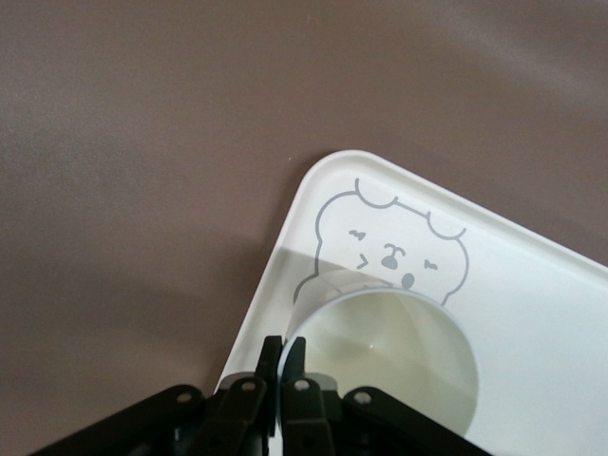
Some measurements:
**Is it the point at (224, 43) or the point at (576, 54) that's farther from the camera?**
the point at (576, 54)

**Is it the point at (55, 199) or the point at (456, 120) that's farther from the camera?**
the point at (456, 120)

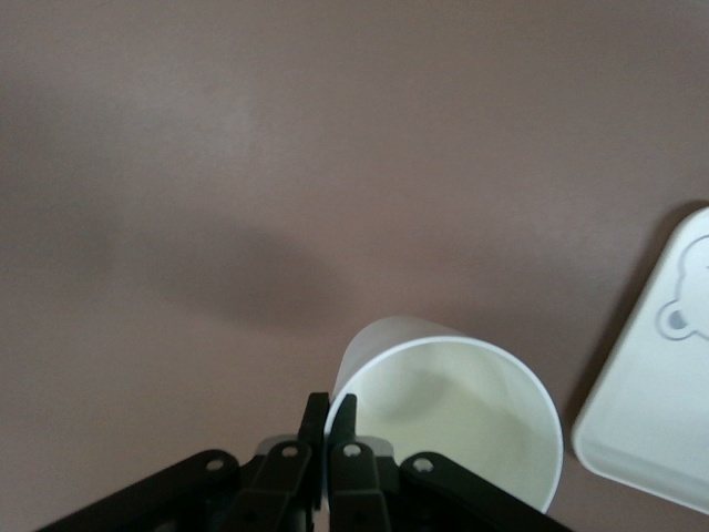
**Is it the point at (111, 391) or the point at (256, 60) that's farther from the camera?**
the point at (111, 391)

